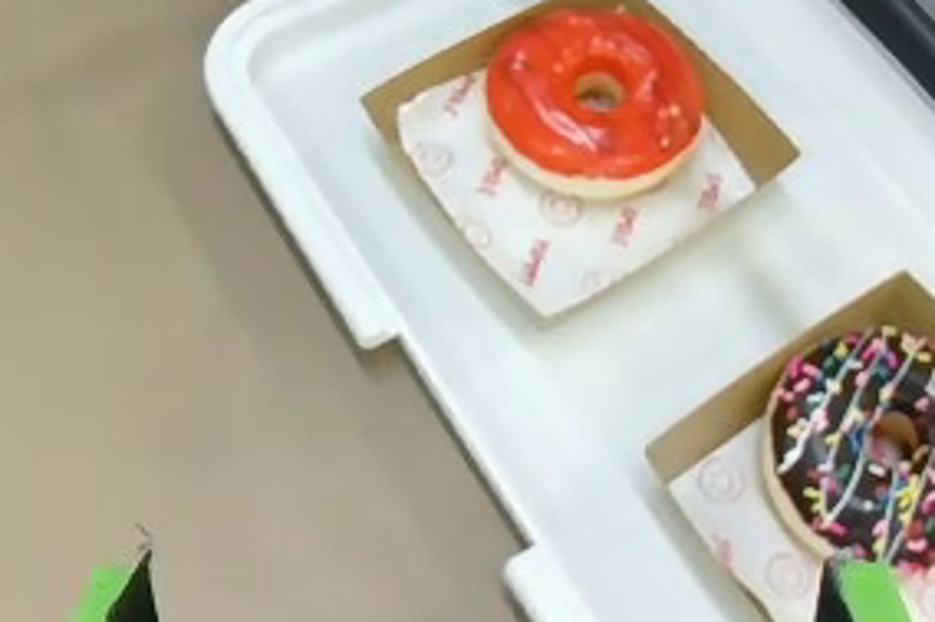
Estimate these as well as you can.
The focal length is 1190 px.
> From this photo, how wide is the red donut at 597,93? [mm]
91
